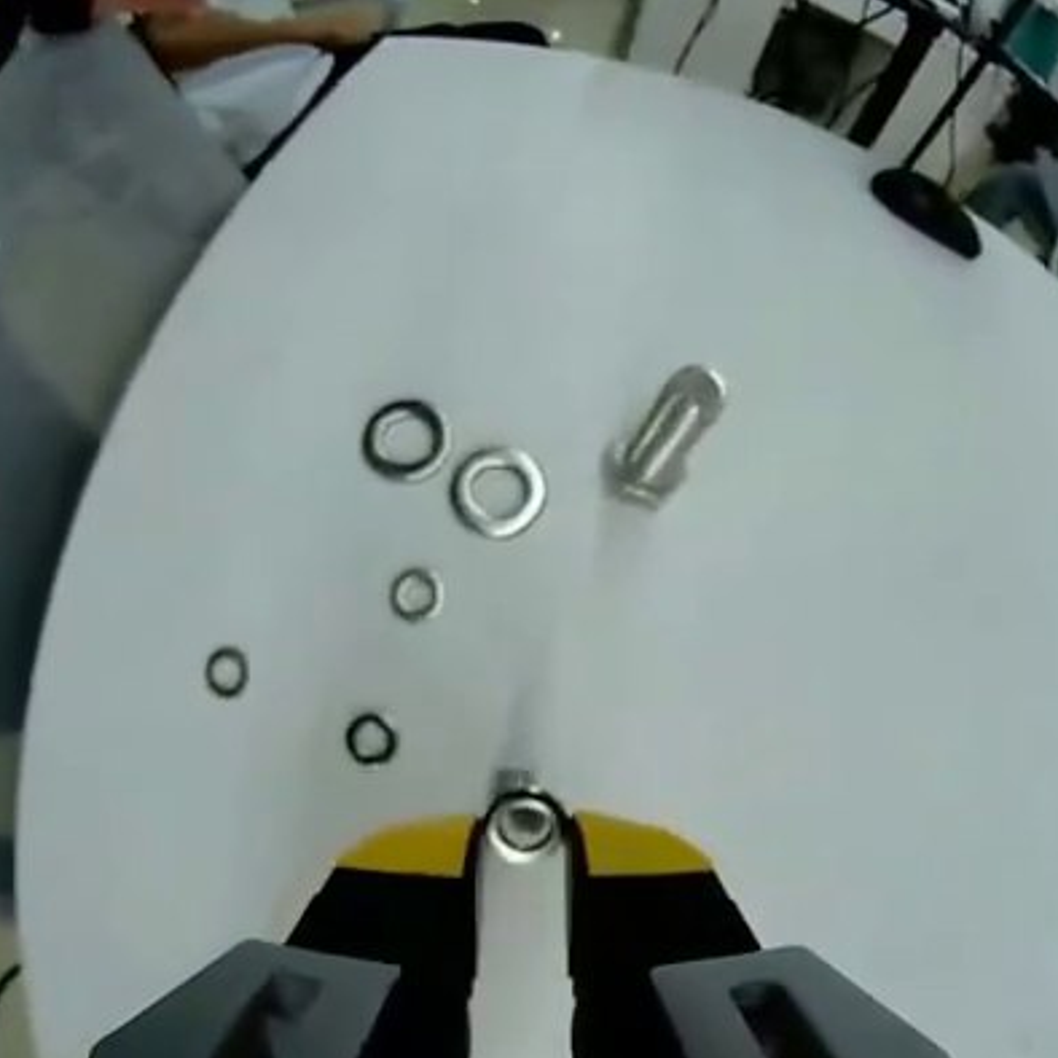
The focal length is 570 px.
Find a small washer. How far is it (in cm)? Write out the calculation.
Pixel: (495, 460)
Edges: (452, 494), (546, 494)
Size in pixels = 546 - 452 = 94 px
Actual size ~ 3.5 cm
Distance = focal length * actual size / size in pixels = 570 * 3.5 / 94 = 21.2 cm
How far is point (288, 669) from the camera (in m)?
0.193
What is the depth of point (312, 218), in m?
0.251
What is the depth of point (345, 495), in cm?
21.1
